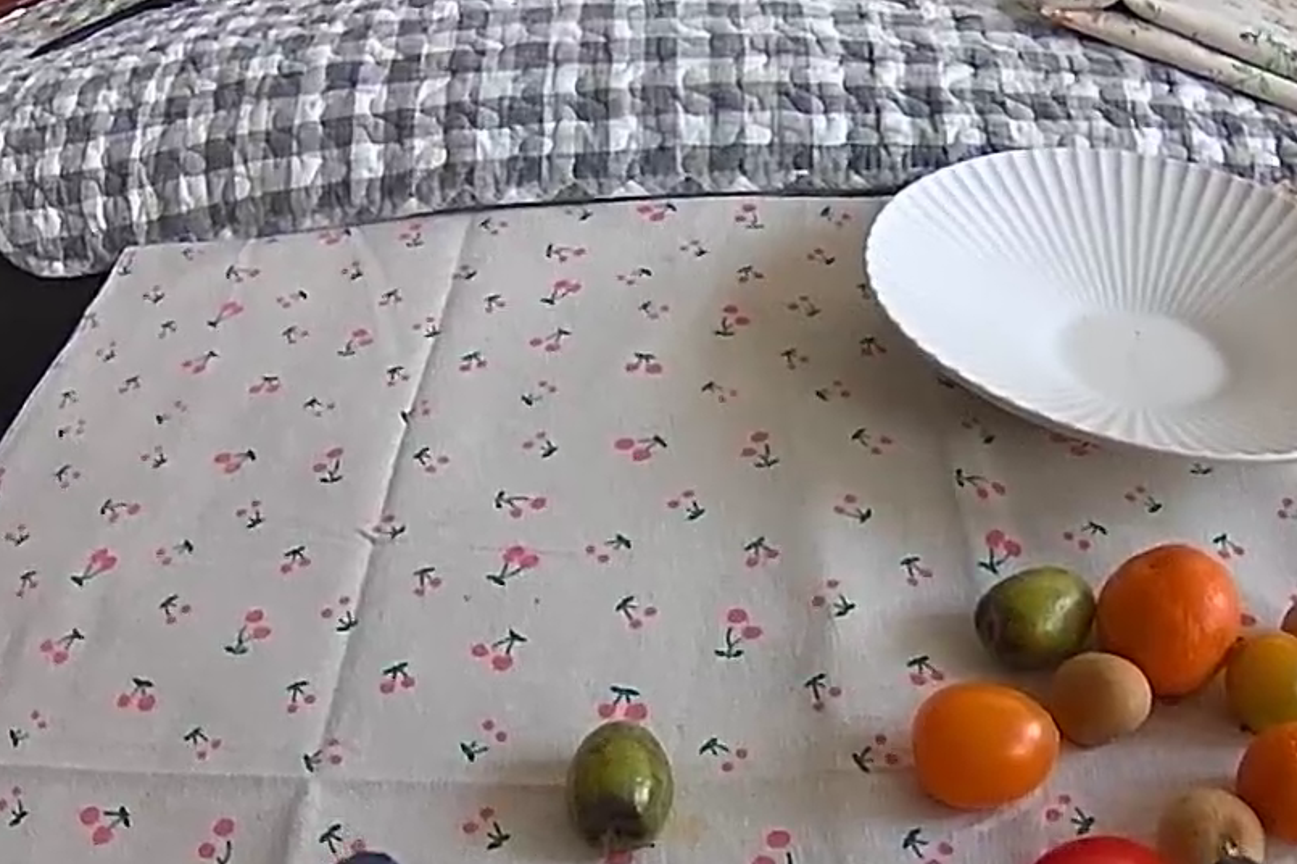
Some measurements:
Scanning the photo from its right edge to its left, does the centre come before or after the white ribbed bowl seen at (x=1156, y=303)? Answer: After.
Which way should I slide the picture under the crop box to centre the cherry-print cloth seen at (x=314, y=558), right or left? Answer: Right.
